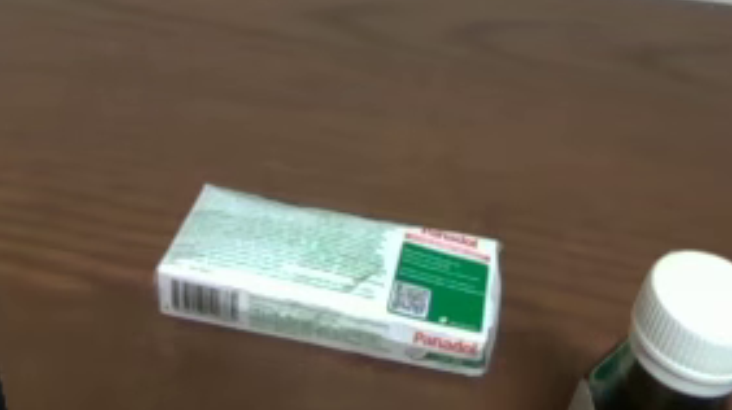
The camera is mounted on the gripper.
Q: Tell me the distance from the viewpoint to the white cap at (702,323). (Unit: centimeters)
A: around 19.5 centimeters
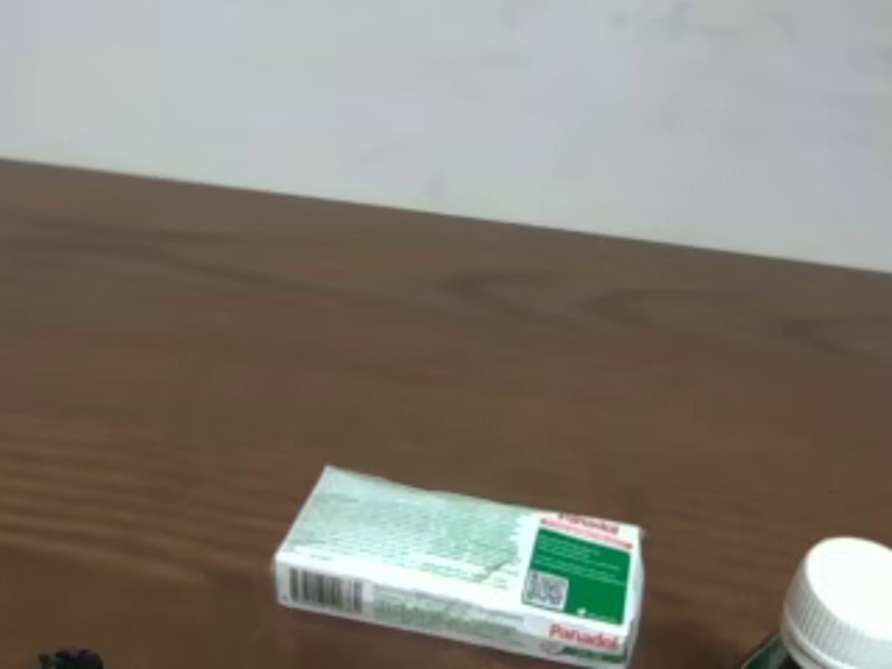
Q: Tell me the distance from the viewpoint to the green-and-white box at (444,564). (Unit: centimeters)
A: around 30.5 centimeters
